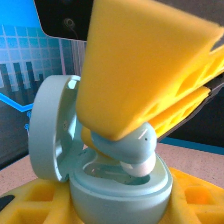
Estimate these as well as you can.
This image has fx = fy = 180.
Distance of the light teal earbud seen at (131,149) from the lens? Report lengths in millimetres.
About 50 mm from the camera.
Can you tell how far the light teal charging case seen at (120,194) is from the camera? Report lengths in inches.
Somewhere near 2.1 in.
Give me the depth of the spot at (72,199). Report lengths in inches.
Looks like 2.4 in.
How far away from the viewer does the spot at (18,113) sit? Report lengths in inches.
About 23.3 in.
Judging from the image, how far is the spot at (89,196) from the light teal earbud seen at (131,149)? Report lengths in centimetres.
It's about 1.9 cm.
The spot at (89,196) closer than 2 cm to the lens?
No.
